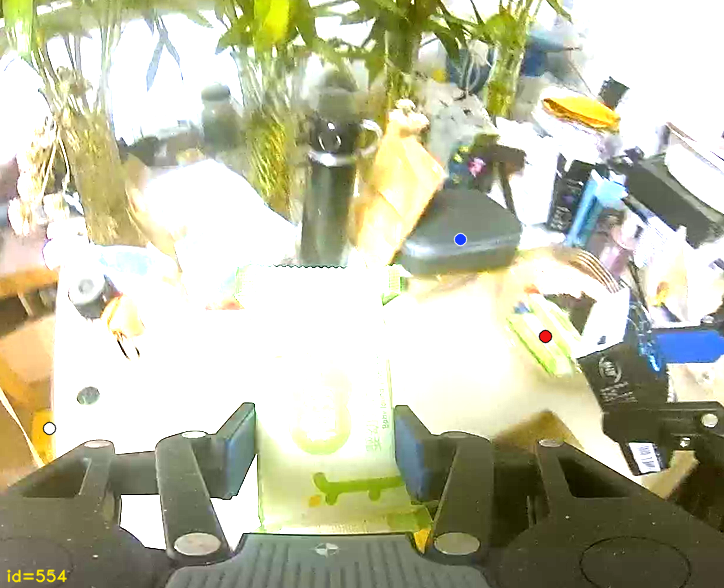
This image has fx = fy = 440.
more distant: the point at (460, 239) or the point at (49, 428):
point at (49, 428)
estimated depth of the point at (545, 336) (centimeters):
55.8
